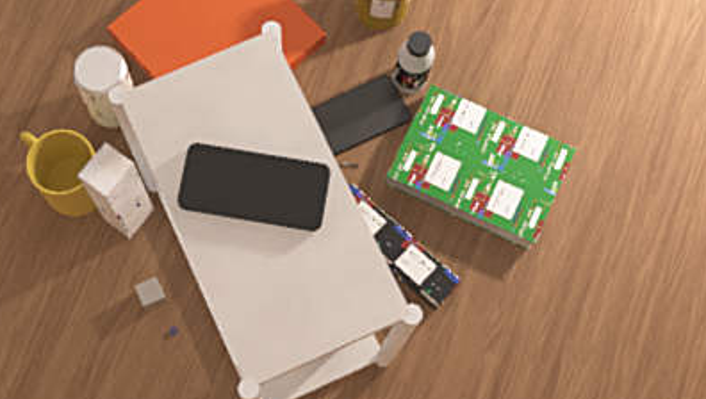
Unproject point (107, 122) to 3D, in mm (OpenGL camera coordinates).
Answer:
(-319, 101, -1357)

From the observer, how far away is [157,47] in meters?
1.387

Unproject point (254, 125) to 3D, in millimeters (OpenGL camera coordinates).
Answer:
(-101, 75, -1067)

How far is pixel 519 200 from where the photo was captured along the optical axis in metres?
1.350

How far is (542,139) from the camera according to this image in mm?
1375

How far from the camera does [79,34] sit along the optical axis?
1.417m

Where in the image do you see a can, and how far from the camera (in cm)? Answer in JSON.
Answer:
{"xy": [98, 79], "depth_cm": 127.0}

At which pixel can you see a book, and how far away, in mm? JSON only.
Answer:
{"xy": [480, 166], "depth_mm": 1360}

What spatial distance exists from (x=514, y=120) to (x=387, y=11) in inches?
8.70

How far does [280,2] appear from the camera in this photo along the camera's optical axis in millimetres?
1415

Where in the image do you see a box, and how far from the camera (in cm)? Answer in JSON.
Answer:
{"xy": [213, 13], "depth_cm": 140.5}

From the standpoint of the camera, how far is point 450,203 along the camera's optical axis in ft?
4.406

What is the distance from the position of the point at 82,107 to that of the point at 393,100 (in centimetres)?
41.3

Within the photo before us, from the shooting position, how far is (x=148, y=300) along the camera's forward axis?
4.233 ft

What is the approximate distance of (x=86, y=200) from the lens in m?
1.303
